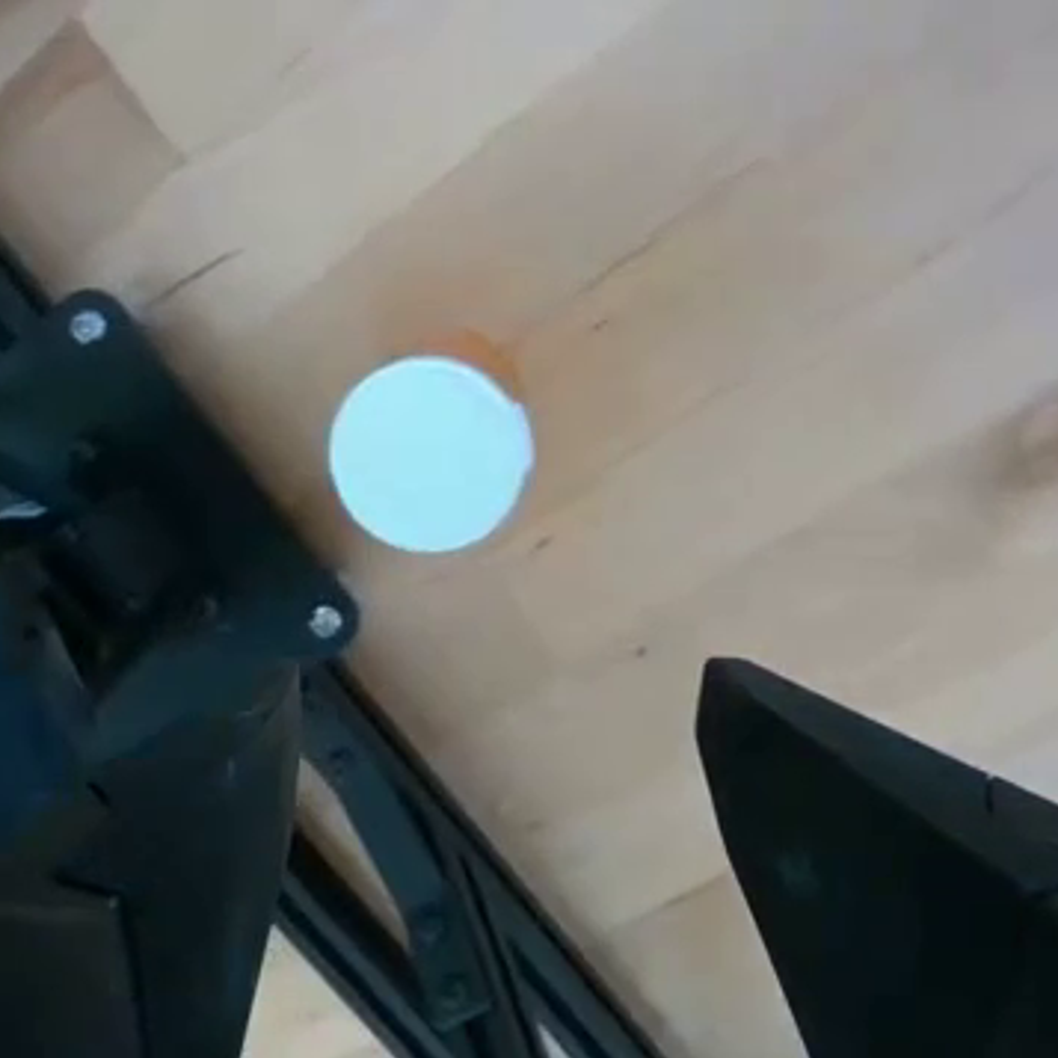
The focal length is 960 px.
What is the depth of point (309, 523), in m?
0.303
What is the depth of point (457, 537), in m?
0.224
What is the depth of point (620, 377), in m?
0.275
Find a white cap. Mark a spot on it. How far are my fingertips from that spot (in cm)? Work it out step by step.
Where the fingertips would meet: at (491, 710), depth ≈ 11.0 cm
White cap: at (431, 454), depth ≈ 22.3 cm
Ahead = object depth - fingertip depth = 22.3 - 11.0 = 11.3 cm
Right of the fingertips ≈ -0.3 cm
Down from the fingertips ≈ -3.9 cm
Straight-line distance = √(ahead² + right² + down²) = √(11.3² + (-0.3)² + (-3.9)²) = 12.0 cm
